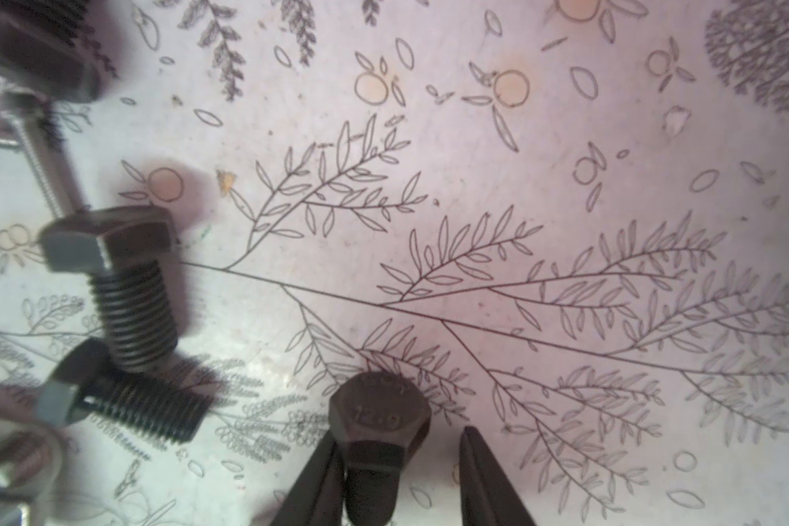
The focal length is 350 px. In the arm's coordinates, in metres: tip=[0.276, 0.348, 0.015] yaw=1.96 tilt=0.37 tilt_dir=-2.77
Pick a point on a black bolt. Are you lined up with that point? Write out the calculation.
Black bolt: at (84, 386)
Spot straight below the gripper: (405, 452)
Offset right in the picture ≈ -0.075 m
Offset up in the picture ≈ 0.022 m
Picture right, in the arm's axes = (cos(yaw), sin(yaw)) = (cos(1.96), sin(1.96)) = (-0.379, 0.925)
Picture up, in the arm's axes = (-sin(yaw), cos(yaw)) = (-0.925, -0.379)
Move = offset right × picture right + offset up × picture up = -0.075 × (-0.379, 0.925) + 0.022 × (-0.925, -0.379) = (0.008, -0.078) m
Target = tip + move = (0.276, 0.348) + (0.008, -0.078) = (0.284, 0.270) m
Length of the move = √(0.008² + (-0.078)²) = 0.078 m
Lined up (within 0.02 m)? 0.078 ≥ 0.02, so no
